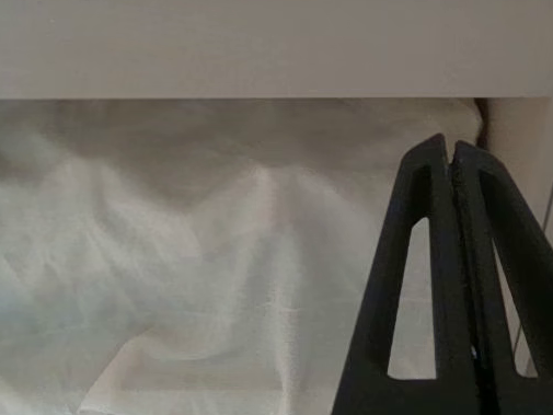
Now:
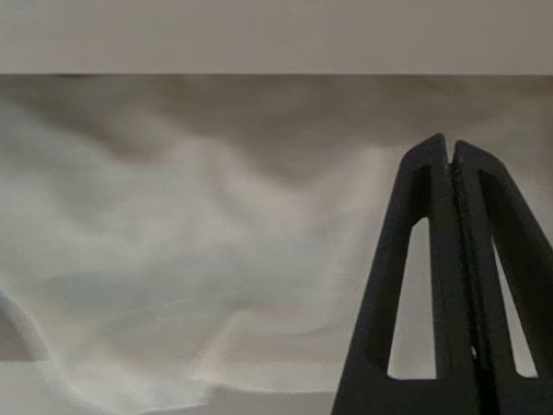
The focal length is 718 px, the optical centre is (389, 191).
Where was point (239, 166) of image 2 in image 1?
[125, 188]
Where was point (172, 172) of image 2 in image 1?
[56, 195]
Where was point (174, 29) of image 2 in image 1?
[4, 52]
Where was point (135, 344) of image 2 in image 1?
[26, 373]
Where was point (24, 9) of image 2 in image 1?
out of view
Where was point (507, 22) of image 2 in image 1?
[358, 43]
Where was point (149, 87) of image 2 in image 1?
[38, 104]
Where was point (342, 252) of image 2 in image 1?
[236, 276]
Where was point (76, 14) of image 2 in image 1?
out of view
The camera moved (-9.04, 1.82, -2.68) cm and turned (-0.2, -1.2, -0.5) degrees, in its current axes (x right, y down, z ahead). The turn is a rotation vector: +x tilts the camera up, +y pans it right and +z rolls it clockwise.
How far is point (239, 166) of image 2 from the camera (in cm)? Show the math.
In image 1: (125, 188)
Lens distortion: small
Corrected for the turn = (125, 188) rotated by (0.2, 1.2, 0.5) degrees = (142, 183)
Parallax in x = 142 − 239 = -97 px
Pixels from centre = 142 − 389 = -247 px
Depth = (focal length × move right − pixels from centre × move ahead) ÷ parallax = (718 × (-9.04) − (-247) × (-2.68)) ÷ (-97) = (-6490.72 − 661.96) ÷ (-97) = -7152.68 ÷ (-97) = 73.7 cm
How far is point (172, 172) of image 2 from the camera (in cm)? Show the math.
In image 1: (56, 195)
Lens distortion: small
Corrected for the turn = (56, 195) rotated by (0.2, 1.2, 0.5) degrees = (74, 190)
Parallax in x = 74 − 172 = -98 px
Pixels from centre = 74 − 389 = -315 px
Depth = (focal length × move right − pixels from centre × move ahead) ÷ parallax = (718 × (-9.04) − (-315) × (-2.68)) ÷ (-98) = (-6490.72 − 844.2) ÷ (-98) = -7334.92 ÷ (-98) = 74.8 cm
